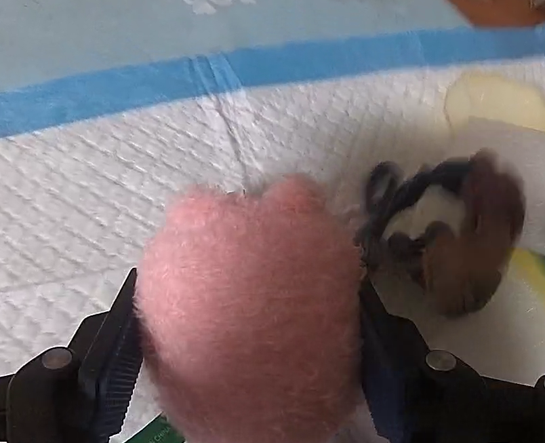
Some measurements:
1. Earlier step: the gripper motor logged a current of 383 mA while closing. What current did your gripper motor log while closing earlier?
It logged a current of 383 mA.
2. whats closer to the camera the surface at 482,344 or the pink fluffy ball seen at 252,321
the pink fluffy ball seen at 252,321
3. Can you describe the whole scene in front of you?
A pink fuzzy object sits between my two black gripper fingers, above a white quilted pad with a blue border. To the right is a blurry dark and brownish item with a curved shape, near some pale yellow and white things. A light blue surface shows beyond the pad.
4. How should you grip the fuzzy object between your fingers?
Gently, without squashing it.
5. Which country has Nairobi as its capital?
Kenya
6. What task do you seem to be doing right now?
Grasping a soft pink object.
